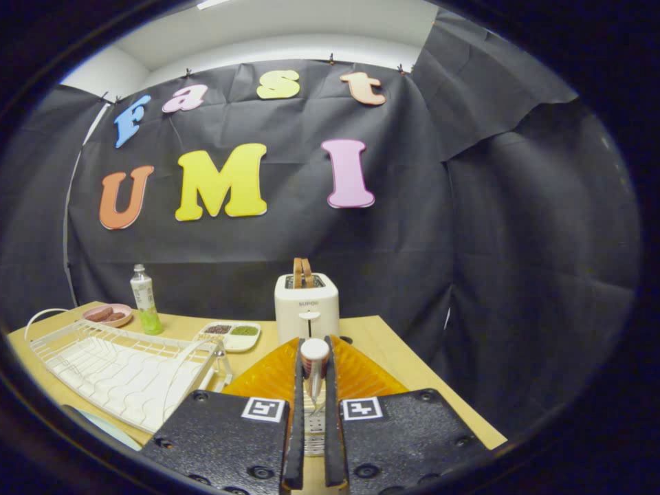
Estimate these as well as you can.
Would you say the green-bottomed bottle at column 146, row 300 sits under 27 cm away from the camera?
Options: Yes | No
No
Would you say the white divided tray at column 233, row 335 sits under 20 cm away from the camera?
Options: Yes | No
No
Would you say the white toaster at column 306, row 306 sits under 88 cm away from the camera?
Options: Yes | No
Yes
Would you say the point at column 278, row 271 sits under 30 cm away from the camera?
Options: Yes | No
No
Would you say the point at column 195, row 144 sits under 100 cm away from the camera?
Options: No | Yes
Yes
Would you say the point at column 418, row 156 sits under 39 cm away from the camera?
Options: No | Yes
No
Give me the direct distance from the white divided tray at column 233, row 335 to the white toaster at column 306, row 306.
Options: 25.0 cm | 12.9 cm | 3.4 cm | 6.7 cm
25.0 cm
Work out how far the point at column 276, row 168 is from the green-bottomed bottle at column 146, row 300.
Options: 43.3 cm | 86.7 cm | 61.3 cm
61.3 cm
